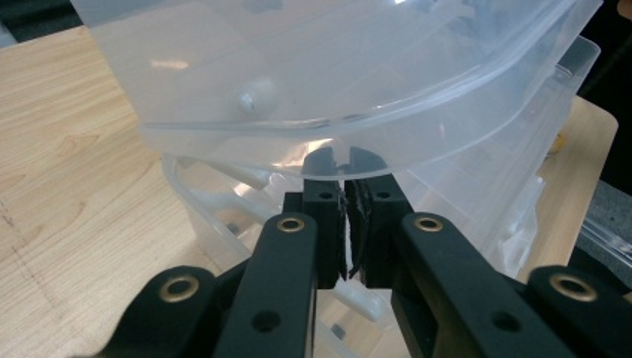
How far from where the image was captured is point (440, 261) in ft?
0.209

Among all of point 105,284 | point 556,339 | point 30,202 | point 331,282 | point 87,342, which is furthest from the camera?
point 30,202

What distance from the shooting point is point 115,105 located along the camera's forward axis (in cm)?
34.1

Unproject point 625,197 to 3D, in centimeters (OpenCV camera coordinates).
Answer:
(125.2, 7.5, 130.2)

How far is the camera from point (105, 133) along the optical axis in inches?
12.54

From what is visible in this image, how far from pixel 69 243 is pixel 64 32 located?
29.4cm

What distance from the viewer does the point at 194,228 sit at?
0.890 ft

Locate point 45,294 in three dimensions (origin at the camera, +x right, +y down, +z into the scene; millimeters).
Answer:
(-195, 83, 231)

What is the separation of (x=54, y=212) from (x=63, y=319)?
9.2 centimetres

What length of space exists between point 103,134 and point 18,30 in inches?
61.19

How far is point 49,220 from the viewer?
262 millimetres

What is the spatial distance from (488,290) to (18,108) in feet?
1.405

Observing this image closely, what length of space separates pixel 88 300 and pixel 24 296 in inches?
1.68

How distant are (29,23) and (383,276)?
1.919 metres

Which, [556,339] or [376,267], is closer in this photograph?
[556,339]

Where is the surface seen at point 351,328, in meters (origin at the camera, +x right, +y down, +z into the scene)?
(0.027, 0.115, 0.248)

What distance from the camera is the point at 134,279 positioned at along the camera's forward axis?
246mm

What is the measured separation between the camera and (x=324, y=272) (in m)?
0.087

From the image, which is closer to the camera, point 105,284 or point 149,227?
point 105,284

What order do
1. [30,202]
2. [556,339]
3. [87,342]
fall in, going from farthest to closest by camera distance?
[30,202] > [87,342] > [556,339]

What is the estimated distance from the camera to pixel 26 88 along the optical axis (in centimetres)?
33.4

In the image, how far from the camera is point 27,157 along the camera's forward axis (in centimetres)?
29.1

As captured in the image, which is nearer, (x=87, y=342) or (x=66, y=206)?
(x=87, y=342)
